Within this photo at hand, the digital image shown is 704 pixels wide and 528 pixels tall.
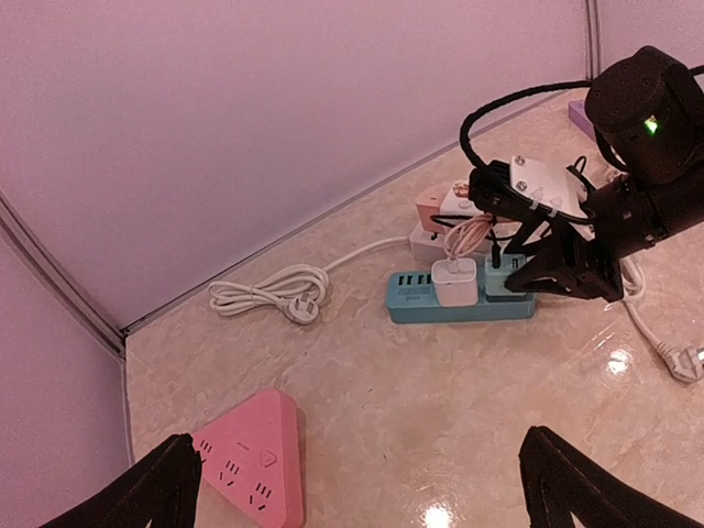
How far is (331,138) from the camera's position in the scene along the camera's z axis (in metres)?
0.584

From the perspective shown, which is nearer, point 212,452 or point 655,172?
point 655,172

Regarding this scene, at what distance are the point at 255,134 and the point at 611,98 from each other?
18.11 inches

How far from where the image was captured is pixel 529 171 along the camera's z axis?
0.807 feet

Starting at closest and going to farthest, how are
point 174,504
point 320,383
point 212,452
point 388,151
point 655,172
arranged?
point 174,504
point 655,172
point 212,452
point 320,383
point 388,151

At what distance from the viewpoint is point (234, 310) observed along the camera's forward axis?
0.504 metres

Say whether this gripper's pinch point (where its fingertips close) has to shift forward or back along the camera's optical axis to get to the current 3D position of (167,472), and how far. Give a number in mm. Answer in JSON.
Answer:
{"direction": "back", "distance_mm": 17}

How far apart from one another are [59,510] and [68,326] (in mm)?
293

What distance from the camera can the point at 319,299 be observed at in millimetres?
469

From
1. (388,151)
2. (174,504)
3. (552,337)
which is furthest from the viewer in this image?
(388,151)

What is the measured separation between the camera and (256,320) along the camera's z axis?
495 mm

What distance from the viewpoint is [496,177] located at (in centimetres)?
24.4

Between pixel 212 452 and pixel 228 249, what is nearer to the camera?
pixel 212 452

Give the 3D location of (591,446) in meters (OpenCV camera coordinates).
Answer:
(0.203, 0.155, 0.263)

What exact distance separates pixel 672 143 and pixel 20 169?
672 mm

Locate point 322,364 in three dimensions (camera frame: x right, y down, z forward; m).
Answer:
(-0.033, 0.110, 0.416)

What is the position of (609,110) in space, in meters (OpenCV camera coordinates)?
(0.152, -0.091, 0.183)

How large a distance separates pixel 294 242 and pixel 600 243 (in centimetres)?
43.9

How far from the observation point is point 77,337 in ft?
1.560

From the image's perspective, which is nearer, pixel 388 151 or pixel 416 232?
pixel 416 232

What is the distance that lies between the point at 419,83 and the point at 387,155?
0.138m

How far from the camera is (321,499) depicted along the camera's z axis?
0.998 ft

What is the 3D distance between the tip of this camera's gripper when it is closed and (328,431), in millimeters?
285

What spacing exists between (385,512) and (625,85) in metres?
0.360

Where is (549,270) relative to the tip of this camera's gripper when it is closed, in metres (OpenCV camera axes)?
(0.147, -0.046, 0.174)

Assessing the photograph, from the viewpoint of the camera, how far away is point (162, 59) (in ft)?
1.346

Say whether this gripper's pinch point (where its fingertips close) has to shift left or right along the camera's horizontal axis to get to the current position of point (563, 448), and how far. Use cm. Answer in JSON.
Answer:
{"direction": "right", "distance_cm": 4.9}
